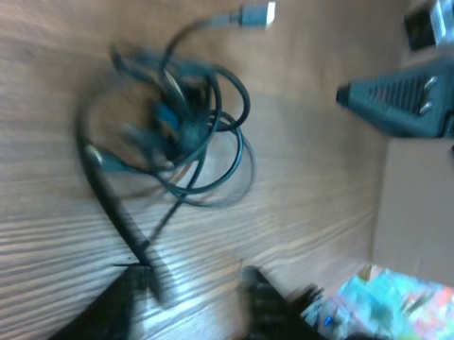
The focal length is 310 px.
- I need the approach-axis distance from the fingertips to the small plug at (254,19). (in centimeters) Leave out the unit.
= 32.2
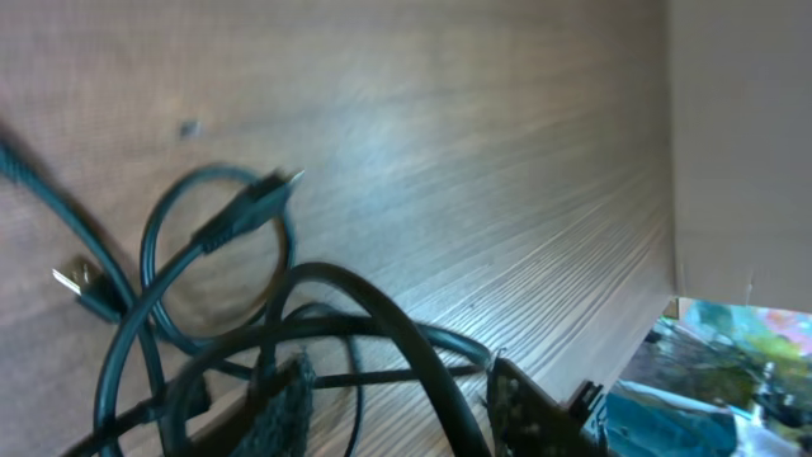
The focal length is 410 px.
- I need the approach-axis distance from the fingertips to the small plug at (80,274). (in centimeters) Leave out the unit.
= 7.9
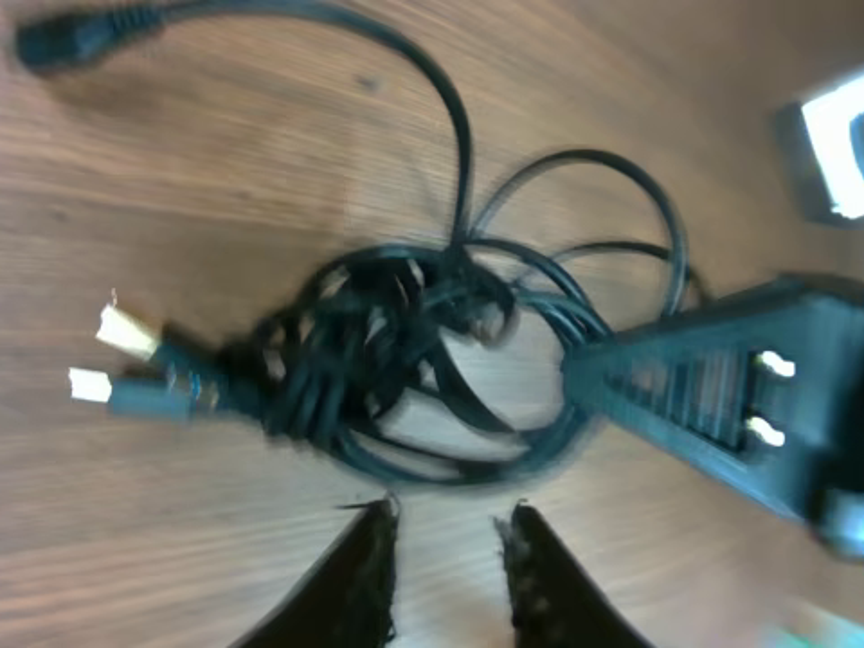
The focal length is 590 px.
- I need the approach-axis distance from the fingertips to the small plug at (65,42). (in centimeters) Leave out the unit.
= 13.6
